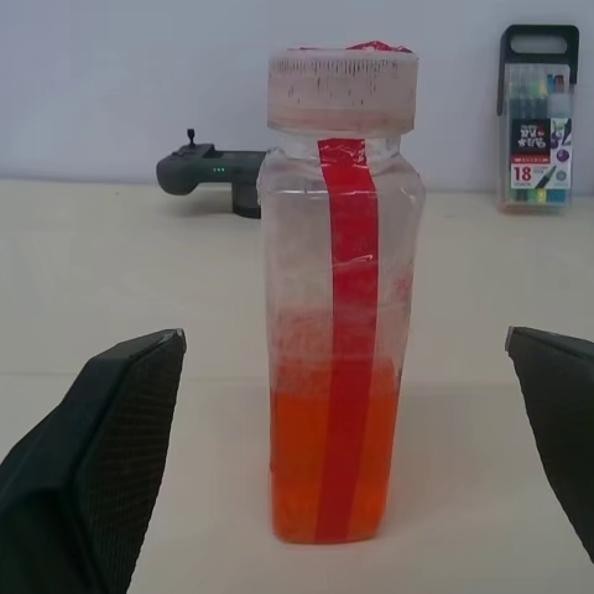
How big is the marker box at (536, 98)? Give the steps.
Actual size ≈ 20.1 cm
Opposite edges: (530, 210), (540, 25)
Apparent size = √((540 − 530)² + (210 − 25)²) = 185 px
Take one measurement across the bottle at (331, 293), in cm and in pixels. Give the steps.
Actual size ≈ 4.1 cm
Opposite edges: (266, 296), (411, 290)
Apparent size = √((411 − 266)² + (296 − 290)²) = 145 px
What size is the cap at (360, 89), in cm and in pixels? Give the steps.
Actual size ≈ 3.8 cm
Opposite edges: (269, 89), (415, 89)
Apparent size = 415 − 269 = 146 px
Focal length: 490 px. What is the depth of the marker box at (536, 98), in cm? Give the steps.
Distance = focal length × actual size / apparent size = 490 × 20.1 / 185 = 53.2 cm
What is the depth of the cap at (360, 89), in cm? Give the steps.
Distance = focal length × actual size / apparent size = 490 × 3.8 / 146 = 12.8 cm
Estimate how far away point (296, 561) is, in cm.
16.7
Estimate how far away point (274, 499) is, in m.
0.17
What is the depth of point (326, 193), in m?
0.12
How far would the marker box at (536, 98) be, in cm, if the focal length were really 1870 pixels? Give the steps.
Distance = focal length × actual size / apparent size = 1870 × 20.1 / 185 = 203.2 cm
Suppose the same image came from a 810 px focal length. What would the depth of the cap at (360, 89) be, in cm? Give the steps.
Distance = focal length × actual size / apparent size = 810 × 3.8 / 146 = 21.1 cm
